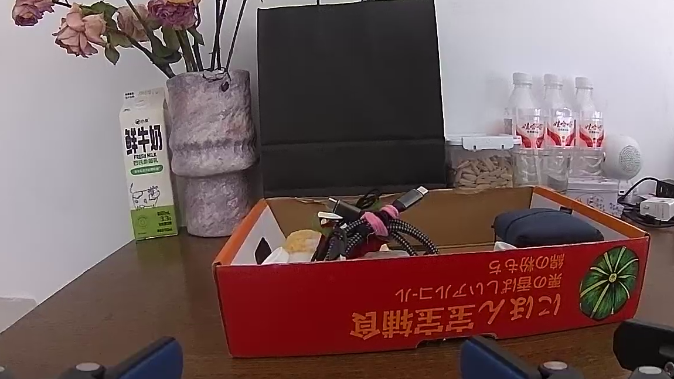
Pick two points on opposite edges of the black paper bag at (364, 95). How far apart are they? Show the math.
Actual span ≈ 24.9 cm
Endpoints: (258, 103), (440, 90)
Span in the image = √((440 − 258)² + (103 − 90)²) = 182 px
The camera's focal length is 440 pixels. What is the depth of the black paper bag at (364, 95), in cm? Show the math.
Depth = focal length × actual span / span in the image = 440 × 24.9 / 182 = 60.2 cm
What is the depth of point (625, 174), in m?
0.617
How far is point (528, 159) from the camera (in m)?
0.566
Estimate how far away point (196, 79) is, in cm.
56.1
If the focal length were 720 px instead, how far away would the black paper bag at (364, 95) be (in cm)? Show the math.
Depth = focal length × actual span / span in the image = 720 × 24.9 / 182 = 98.5 cm
